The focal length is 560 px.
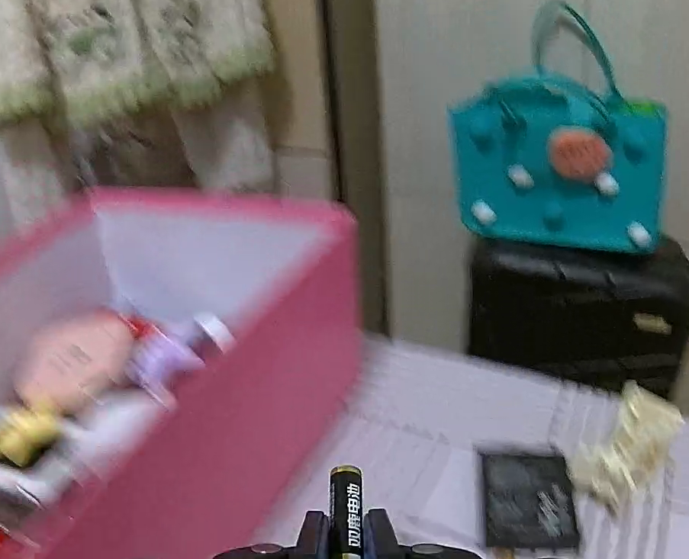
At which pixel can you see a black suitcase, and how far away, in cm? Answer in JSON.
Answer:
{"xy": [581, 320], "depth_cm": 77.6}

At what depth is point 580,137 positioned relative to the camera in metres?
0.691

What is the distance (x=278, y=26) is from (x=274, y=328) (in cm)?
105.3

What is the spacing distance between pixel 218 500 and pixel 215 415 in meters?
0.040

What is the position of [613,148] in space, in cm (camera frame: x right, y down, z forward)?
(35.8, -19.3, 70.1)

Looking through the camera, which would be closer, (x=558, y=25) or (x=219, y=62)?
(x=558, y=25)

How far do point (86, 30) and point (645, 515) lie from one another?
97.2 centimetres

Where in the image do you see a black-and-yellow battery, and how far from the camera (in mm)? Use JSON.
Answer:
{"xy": [346, 531], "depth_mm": 124}

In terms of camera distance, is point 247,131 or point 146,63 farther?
point 247,131

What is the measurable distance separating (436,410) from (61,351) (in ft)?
0.797

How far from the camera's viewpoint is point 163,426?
0.178 m

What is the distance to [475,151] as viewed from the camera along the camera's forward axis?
0.788m

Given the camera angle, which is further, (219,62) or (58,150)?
(219,62)

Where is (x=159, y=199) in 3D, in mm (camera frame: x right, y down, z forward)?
(-121, -56, 362)

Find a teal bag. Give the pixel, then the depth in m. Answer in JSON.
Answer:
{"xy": [562, 175], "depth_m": 0.725}

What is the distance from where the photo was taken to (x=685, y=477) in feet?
0.872

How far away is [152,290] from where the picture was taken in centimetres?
39.9

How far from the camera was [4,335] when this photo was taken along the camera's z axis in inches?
12.81

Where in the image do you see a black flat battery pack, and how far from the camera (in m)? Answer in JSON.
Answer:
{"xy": [528, 499], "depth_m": 0.258}

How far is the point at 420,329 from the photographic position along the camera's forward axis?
1180mm

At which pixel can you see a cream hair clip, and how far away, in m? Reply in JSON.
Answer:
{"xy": [631, 442], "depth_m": 0.240}

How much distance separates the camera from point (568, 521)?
0.801 feet
